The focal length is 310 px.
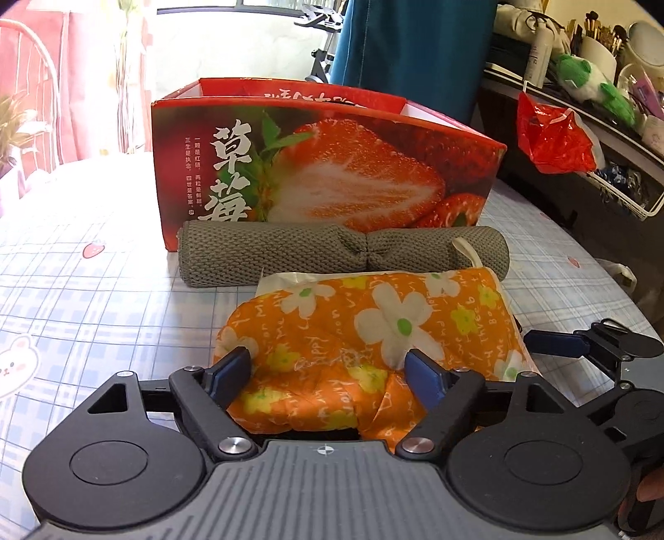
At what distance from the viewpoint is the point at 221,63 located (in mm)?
1488

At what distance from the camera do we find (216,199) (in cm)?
22.1

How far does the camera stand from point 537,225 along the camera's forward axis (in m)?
0.44

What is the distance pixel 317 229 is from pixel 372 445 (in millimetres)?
191

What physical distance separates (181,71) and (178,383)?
6.597ft

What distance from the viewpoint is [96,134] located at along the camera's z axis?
506 millimetres

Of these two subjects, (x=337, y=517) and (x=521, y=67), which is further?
(x=521, y=67)

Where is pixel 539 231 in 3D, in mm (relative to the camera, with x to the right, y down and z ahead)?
(354, -83, 425)

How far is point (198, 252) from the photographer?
0.20m

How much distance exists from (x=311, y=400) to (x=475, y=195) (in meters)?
0.25

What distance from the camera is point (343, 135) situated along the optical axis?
8.25 inches

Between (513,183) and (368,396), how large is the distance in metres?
0.78

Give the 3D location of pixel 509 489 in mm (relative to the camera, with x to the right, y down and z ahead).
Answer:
(34, 39, 41)

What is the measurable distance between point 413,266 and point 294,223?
102 mm

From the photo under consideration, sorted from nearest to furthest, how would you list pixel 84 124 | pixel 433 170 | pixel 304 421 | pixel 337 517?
1. pixel 337 517
2. pixel 304 421
3. pixel 433 170
4. pixel 84 124

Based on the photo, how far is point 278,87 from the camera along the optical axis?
35.5 centimetres

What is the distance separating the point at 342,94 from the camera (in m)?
0.38

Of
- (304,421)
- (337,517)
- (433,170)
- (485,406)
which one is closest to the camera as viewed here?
(337,517)

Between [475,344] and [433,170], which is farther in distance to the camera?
[433,170]

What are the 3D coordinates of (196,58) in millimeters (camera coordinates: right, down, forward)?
(-782, -1333, 1388)

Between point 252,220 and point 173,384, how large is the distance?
17.5 centimetres

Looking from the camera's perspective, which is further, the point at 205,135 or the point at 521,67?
the point at 521,67

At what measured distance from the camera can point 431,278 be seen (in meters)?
0.20
